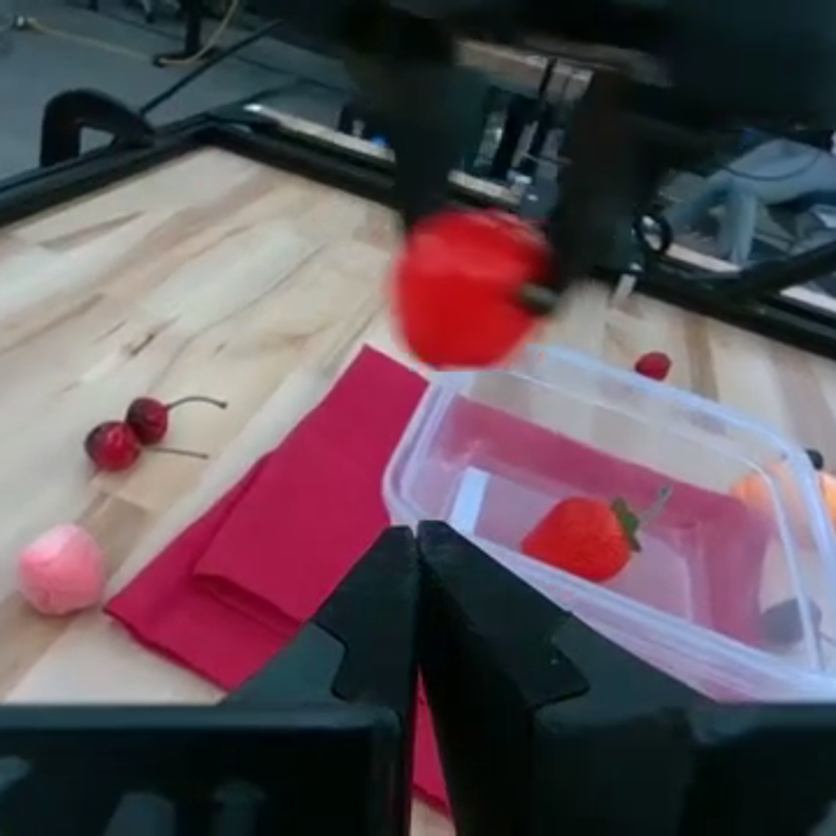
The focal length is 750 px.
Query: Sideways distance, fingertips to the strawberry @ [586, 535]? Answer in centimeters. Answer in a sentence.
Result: For the fingers to line up with the strawberry @ [586, 535], the hand should shift 9.1 centimeters right.
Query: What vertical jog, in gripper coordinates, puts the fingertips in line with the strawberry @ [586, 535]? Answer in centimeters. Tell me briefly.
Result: Move 9.5 centimeters down.
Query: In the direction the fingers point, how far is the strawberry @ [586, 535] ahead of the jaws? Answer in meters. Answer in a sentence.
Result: Measured along the approach axis, the fingertips are short of the strawberry @ [586, 535] by 0.183 meters.
